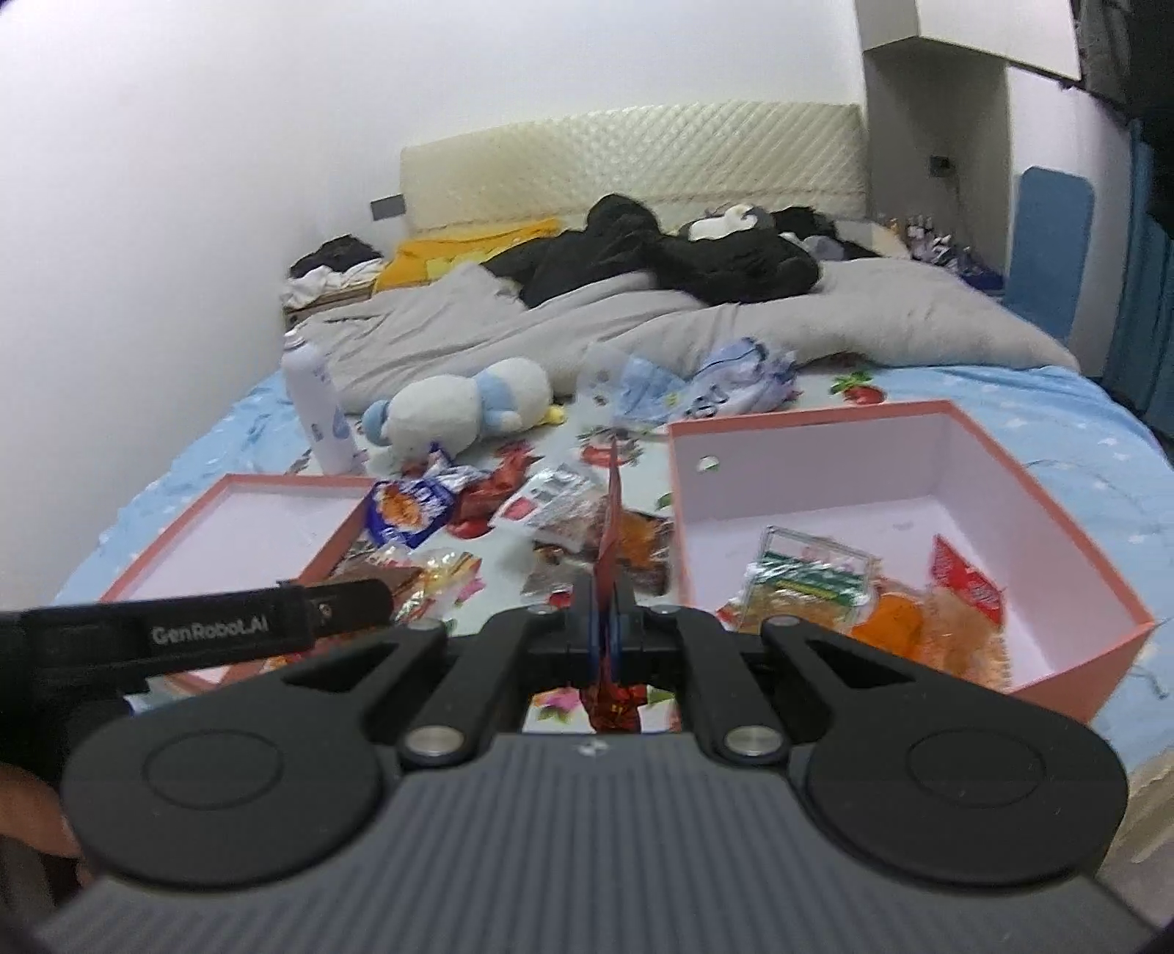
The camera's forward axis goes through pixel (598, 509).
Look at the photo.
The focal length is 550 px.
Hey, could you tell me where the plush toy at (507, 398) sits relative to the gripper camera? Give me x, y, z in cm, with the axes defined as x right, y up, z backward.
(-11.7, 7.3, -70.8)
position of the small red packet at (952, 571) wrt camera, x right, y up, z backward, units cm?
(29.5, -9.7, -37.5)
